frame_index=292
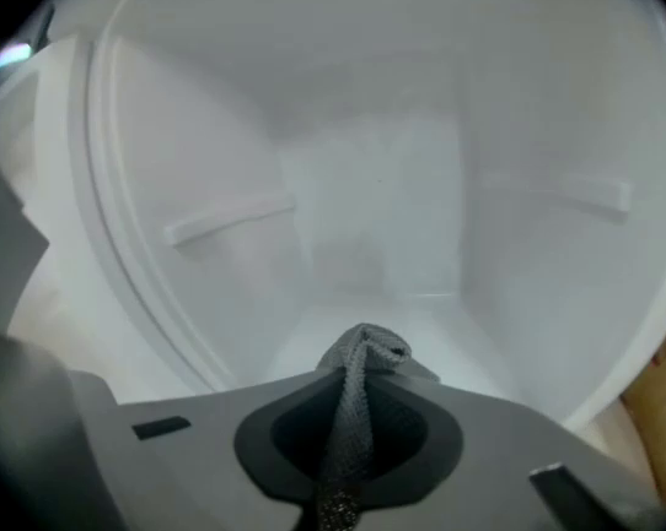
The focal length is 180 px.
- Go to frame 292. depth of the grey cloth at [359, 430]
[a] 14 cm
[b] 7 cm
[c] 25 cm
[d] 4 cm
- [b] 7 cm
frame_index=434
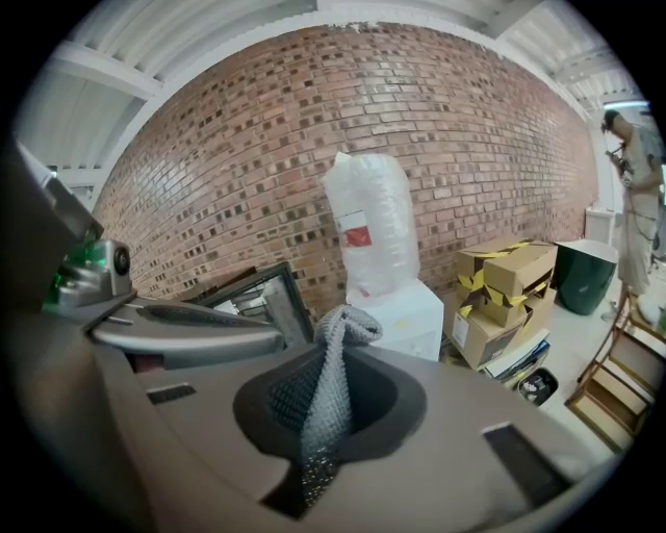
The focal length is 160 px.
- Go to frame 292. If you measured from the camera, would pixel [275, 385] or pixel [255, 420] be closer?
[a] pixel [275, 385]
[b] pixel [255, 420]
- [b] pixel [255, 420]
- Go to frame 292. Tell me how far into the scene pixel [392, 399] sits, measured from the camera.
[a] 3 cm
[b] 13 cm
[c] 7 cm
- [c] 7 cm
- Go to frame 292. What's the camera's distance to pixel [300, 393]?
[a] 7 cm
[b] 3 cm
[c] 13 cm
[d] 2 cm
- [a] 7 cm
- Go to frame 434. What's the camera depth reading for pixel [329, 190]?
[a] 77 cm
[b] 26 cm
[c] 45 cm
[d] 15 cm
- [c] 45 cm
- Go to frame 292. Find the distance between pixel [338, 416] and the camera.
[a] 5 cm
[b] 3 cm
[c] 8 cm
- [c] 8 cm
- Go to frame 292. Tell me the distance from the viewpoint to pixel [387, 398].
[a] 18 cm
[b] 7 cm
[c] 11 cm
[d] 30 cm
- [b] 7 cm
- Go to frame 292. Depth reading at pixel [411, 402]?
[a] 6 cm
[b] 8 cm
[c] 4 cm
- [a] 6 cm
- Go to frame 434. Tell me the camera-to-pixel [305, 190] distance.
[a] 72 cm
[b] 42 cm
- [a] 72 cm
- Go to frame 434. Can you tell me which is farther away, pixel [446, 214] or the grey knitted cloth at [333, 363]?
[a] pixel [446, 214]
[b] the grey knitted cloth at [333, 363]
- [a] pixel [446, 214]
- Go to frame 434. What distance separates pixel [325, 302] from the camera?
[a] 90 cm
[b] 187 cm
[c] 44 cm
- [a] 90 cm
